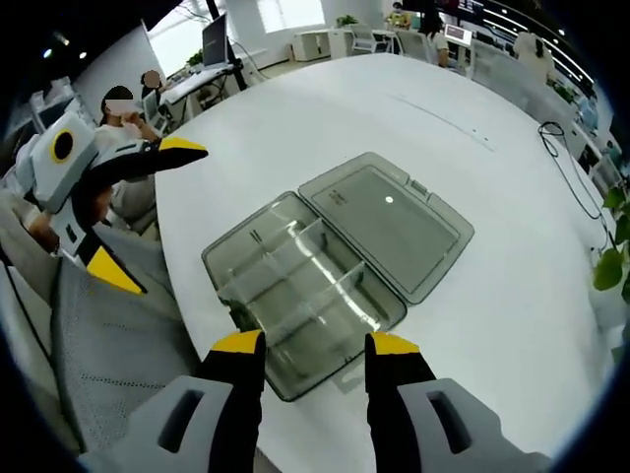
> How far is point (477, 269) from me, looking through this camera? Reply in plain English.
Point (477, 269) is at a depth of 7.1in.
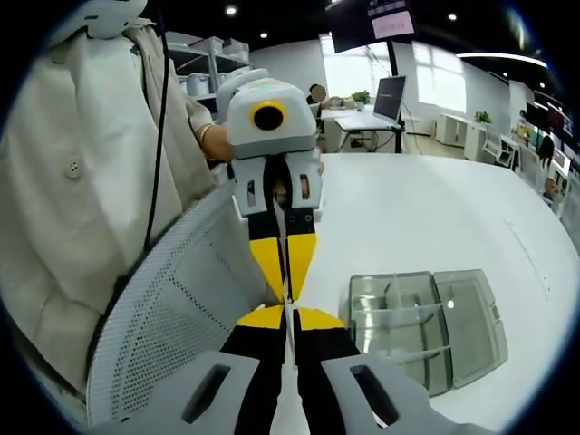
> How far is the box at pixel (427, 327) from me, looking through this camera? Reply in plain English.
The box at pixel (427, 327) is at a depth of 6.8in.
